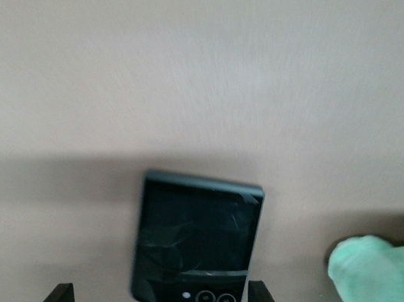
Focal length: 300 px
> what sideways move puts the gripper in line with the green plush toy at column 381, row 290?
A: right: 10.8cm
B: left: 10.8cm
A
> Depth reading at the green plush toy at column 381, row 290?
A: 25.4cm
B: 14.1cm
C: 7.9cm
B
